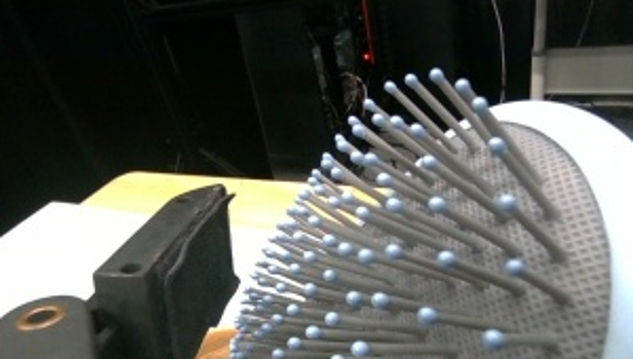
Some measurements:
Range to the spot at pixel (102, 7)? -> The depth of the spot at pixel (102, 7) is 135.4 centimeters.
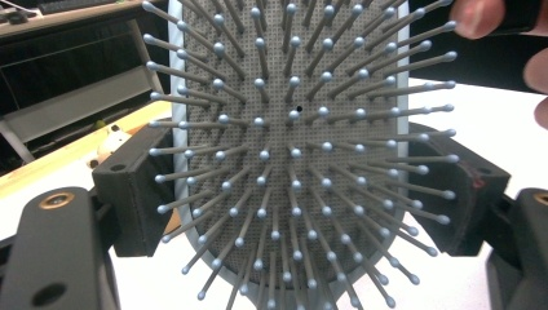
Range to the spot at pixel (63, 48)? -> The depth of the spot at pixel (63, 48) is 141.3 centimeters.
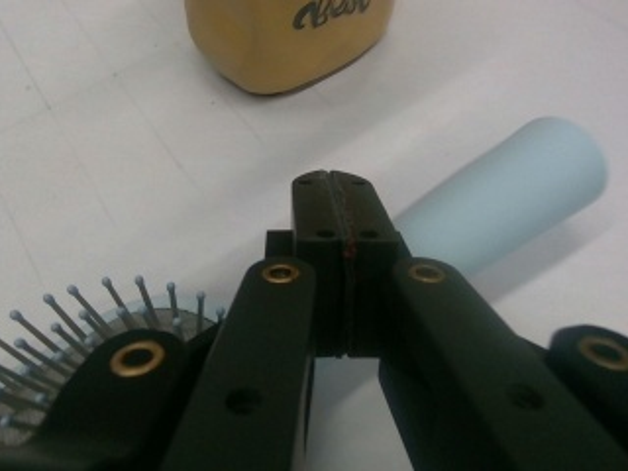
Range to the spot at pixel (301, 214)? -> The depth of the spot at pixel (301, 214) is 9.4 centimeters.
